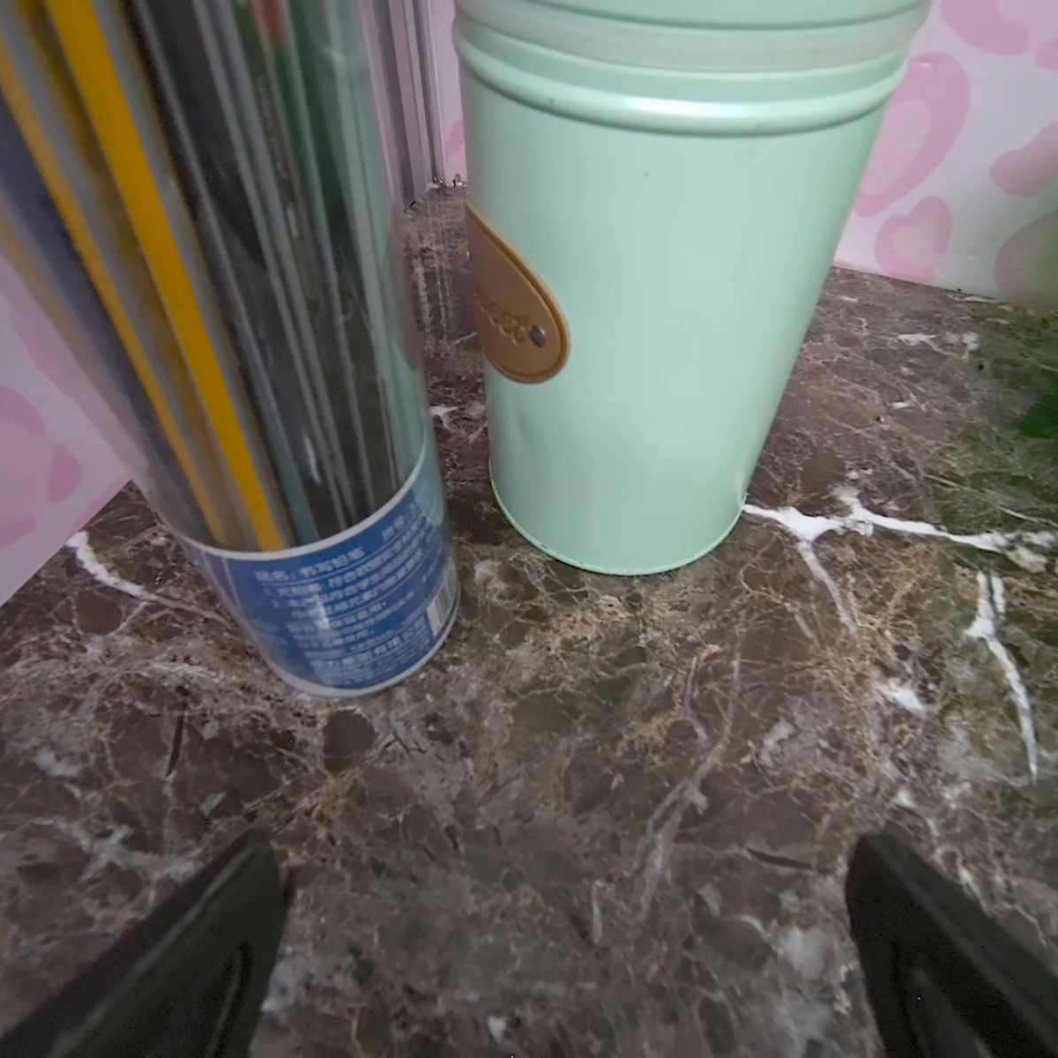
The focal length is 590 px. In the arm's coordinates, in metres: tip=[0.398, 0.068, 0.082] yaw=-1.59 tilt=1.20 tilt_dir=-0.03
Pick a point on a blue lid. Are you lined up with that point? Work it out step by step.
Blue lid: pixel (346, 606)
Spot straight below the gripper: (564, 942)
Offset right in the picture: about -0.057 m
Offset up in the picture: about 0.061 m
Picture right, in the arm's axes = (cos(yaw), sin(yaw)) = (cos(-1.59), sin(-1.59)) = (-0.019, -1.000)
Picture up, in the arm's axes = (-sin(yaw), cos(yaw)) = (1.000, -0.019)
Move = offset right * picture right + offset up * picture up = -0.057 * (-0.019, -1.000) + 0.061 * (1.000, -0.019) = (0.062, 0.056) m
Target = tip + move = (0.398, 0.068) + (0.062, 0.056) = (0.460, 0.124) m
Length of the move = sqrt(0.062^2 + 0.056^2) = 0.084 m
Lined up (within 0.02 m)? 0.084 >= 0.02, so no
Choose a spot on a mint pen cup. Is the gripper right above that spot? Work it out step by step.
Mint pen cup: pixel (655, 320)
Spot straight below the gripper: (564, 942)
Offset right in the picture: about 0.018 m
Offset up in the picture: about 0.100 m
Picture right, in the arm's axes = (cos(yaw), sin(yaw)) = (cos(-1.59), sin(-1.59)) = (-0.019, -1.000)
Picture up, in the arm's axes = (-sin(yaw), cos(yaw)) = (1.000, -0.019)
Move = offset right * picture right + offset up * picture up = 0.018 * (-0.019, -1.000) + 0.100 * (1.000, -0.019) = (0.100, -0.020) m
Target = tip + move = (0.398, 0.068) + (0.100, -0.020) = (0.498, 0.048) m
Length of the move = sqrt(0.100^2 + (-0.020)^2) = 0.102 m
Lined up (within 0.02 m)? 0.102 >= 0.02, so no
